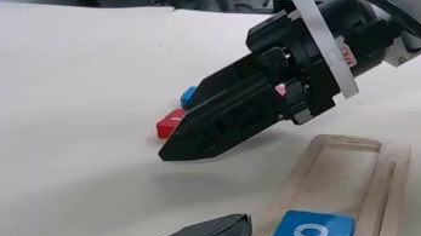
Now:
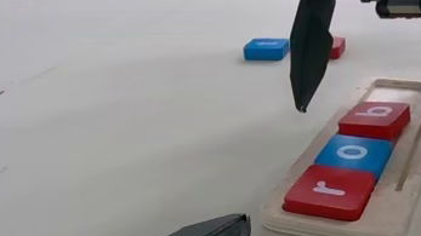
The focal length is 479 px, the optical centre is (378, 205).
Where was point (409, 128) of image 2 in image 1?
[370, 199]
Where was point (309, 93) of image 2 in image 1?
moved
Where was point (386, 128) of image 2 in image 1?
moved
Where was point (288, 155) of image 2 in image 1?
hidden
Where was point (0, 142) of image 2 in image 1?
out of view
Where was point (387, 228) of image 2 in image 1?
out of view
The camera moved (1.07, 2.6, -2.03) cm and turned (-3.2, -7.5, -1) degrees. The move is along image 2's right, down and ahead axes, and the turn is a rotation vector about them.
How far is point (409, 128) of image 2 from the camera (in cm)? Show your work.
Same point in image 1: (370, 199)
Lens distortion: small
Corrected for the turn = (370, 199) rotated by (3.2, 7.5, 1) degrees = (433, 172)
Parallax in y = 172 - 128 = 44 px
Pixels from centre = 172 - 205 = -33 px
Depth = (focal length * move down - pixels from centre * move ahead) / parallax = (479 * 2.6 - (-33) * (-2.03)) / 44 = (1245.4 - 66.99) / 44 = 1178.41 / 44 = 26.8 cm
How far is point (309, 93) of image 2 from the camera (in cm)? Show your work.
Same point in image 1: it moved, so can't triangulate
Depth: about 26.0 cm
